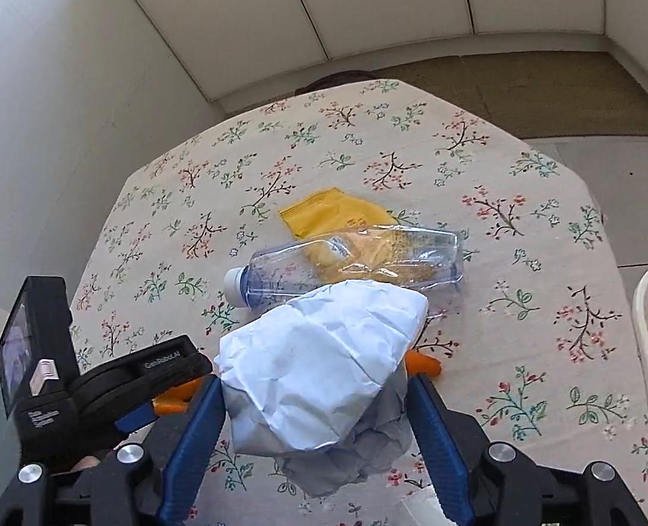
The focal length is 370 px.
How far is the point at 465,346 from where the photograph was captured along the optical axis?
0.227m

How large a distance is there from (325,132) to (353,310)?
324 mm

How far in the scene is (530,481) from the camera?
0.191 feet

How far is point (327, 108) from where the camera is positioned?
419mm

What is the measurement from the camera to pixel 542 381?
0.194 meters

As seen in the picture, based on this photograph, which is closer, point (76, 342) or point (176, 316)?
point (176, 316)

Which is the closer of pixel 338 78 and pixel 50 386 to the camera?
pixel 50 386

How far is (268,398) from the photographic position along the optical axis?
10.2cm

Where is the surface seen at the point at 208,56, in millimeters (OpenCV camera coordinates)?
(-327, -602, 900)

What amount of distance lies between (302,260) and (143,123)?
2.422ft

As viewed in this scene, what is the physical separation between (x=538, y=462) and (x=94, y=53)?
1001 millimetres

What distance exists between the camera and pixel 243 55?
0.902 meters

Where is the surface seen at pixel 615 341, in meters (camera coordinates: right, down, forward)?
(0.195, 0.048, 0.183)

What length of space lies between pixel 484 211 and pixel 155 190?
41.9cm

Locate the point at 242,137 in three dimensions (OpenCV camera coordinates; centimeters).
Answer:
(-10.4, -16.2, 44.3)

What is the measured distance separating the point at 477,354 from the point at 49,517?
0.237 meters

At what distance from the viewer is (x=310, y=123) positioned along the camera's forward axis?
40.8 cm

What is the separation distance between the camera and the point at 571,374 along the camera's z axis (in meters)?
0.187

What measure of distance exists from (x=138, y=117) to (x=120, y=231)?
1.507 ft

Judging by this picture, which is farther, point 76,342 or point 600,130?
point 600,130

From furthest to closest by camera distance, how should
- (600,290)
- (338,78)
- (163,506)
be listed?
(338,78) → (600,290) → (163,506)

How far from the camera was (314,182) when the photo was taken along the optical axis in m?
0.357

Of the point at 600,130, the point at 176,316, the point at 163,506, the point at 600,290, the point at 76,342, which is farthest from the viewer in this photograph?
the point at 600,130
